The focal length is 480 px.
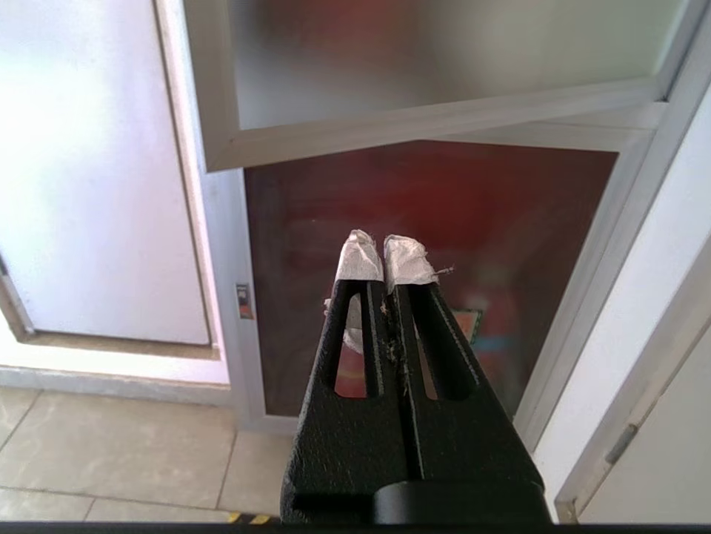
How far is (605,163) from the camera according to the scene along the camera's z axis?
0.68 m

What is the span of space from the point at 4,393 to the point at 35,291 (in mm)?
392

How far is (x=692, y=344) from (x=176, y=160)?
92.1 cm

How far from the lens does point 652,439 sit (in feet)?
2.35

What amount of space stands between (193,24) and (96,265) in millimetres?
952

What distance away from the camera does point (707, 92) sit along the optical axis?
23.66 inches

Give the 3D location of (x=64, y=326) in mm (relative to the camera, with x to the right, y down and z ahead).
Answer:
(-795, 162, 1259)

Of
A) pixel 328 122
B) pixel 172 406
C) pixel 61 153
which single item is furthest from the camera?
pixel 172 406

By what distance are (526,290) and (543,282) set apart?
0.03 meters

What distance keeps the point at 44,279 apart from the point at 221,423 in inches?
23.43

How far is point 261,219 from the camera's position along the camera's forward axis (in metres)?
0.77

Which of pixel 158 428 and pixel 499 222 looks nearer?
pixel 499 222

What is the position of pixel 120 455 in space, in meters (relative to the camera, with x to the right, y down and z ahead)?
(-0.616, 0.490, 1.209)

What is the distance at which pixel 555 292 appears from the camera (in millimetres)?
824

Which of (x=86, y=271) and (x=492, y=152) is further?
(x=86, y=271)

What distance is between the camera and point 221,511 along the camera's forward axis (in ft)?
3.61

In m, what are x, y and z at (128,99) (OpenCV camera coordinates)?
(-0.429, -0.314, 0.875)

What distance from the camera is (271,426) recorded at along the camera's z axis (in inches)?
42.57

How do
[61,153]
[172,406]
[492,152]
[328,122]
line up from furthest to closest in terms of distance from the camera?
1. [172,406]
2. [61,153]
3. [492,152]
4. [328,122]

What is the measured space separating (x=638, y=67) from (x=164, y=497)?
1.26 m

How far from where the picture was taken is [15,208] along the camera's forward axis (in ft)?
3.41

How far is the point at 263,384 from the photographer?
1.01m
